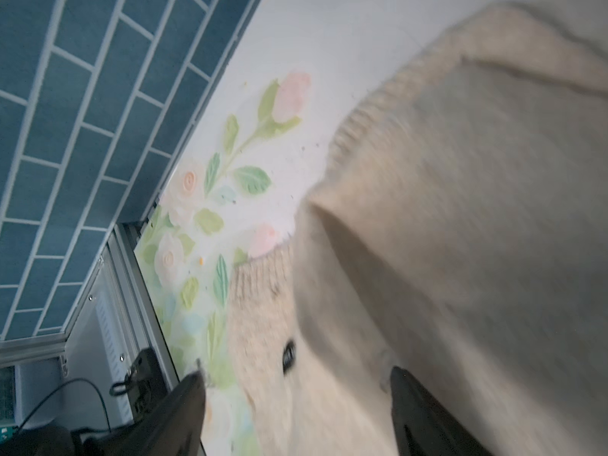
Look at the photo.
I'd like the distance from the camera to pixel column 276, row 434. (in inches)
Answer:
7.9 inches
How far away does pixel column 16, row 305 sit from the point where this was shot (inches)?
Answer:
15.5 inches
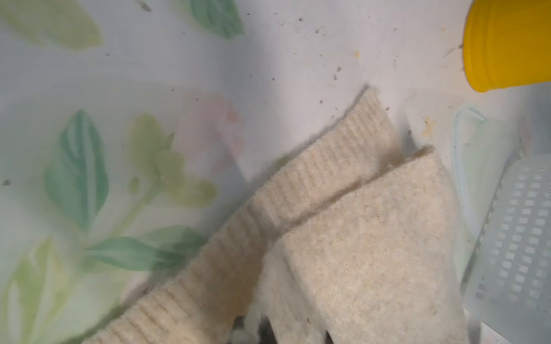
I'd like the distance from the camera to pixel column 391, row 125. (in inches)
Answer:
8.1 inches
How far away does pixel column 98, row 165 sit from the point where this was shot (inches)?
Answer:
4.1 inches
